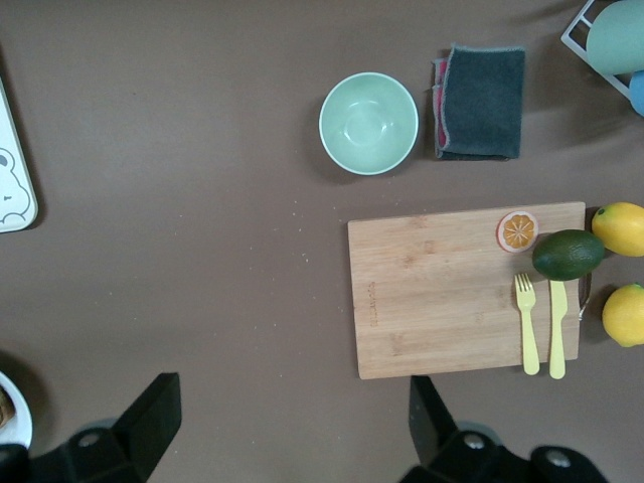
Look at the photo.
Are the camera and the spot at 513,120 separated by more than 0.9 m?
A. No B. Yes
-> A
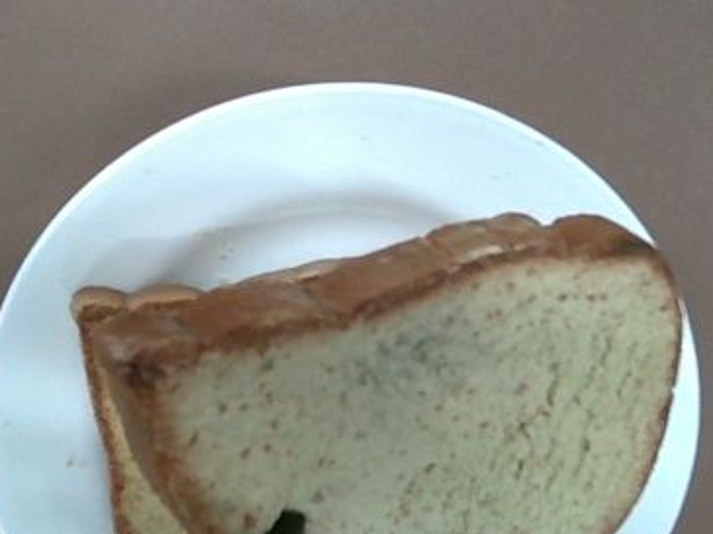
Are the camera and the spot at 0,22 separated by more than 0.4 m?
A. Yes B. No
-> B
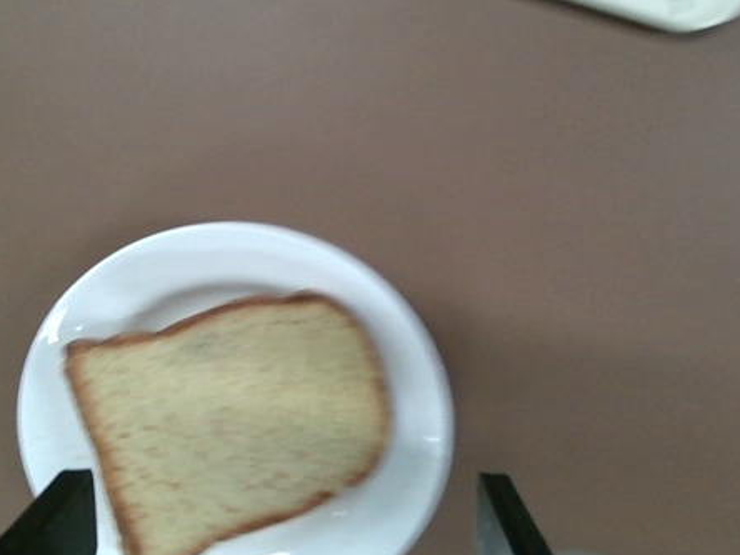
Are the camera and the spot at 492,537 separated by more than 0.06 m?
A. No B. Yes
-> B
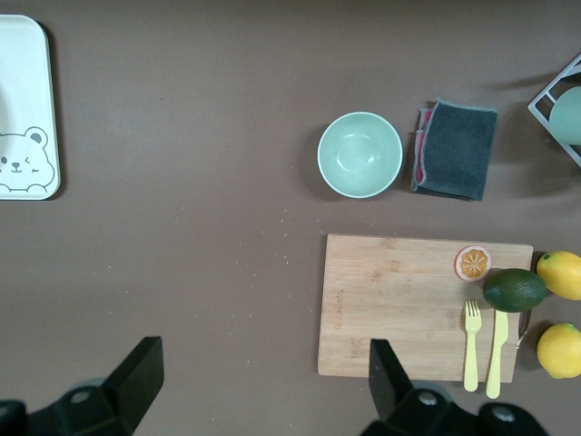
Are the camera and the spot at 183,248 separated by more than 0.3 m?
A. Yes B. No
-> A
